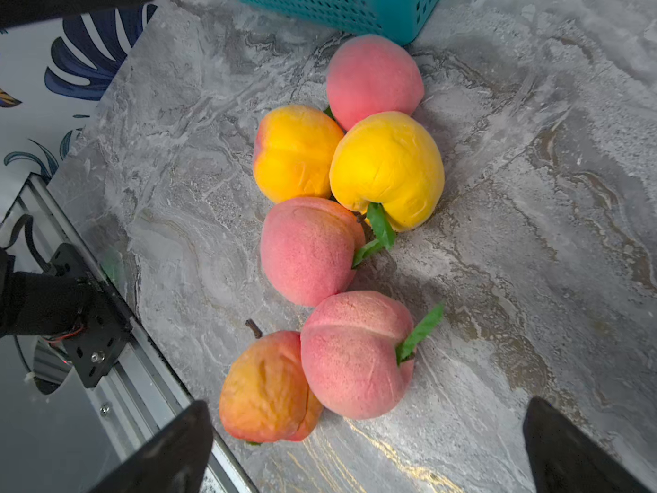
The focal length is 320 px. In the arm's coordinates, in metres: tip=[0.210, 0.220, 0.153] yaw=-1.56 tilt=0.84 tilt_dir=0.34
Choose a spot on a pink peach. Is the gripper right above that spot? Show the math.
Pink peach: at (314, 236)
Spot straight below the gripper: (442, 379)
Gap right in the picture ≈ -0.068 m
Gap up in the picture ≈ 0.085 m
Picture right, in the arm's axes = (cos(yaw), sin(yaw)) = (cos(-1.56), sin(-1.56)) = (0.011, -1.000)
Picture up, in the arm's axes = (-sin(yaw), cos(yaw)) = (1.000, 0.011)
Move = gap right · picture right + gap up · picture up = -0.068 · (0.011, -1.000) + 0.085 · (1.000, 0.011) = (0.084, 0.069) m
Target = tip + move = (0.210, 0.220) + (0.084, 0.069) = (0.294, 0.289) m
Distance to move = √(0.084² + 0.069²) = 0.109 m
Lined up (within 0.02 m)? 0.109 ≥ 0.02, so no
